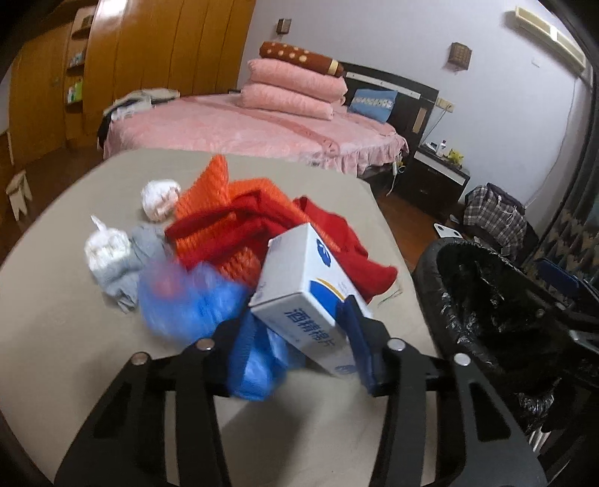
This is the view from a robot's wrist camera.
Input: how far away is point (247, 178) from point (216, 402)
Answer in centimetres.
Output: 33.0
Input: Is it the case that point (341, 145) is closer to the camera than point (453, 314)? (Y/N)
Output: N.
Input: I'd like to know how much farther point (216, 402) is than point (206, 410) from where the camera is. Answer in centimetres.
Output: 7.3
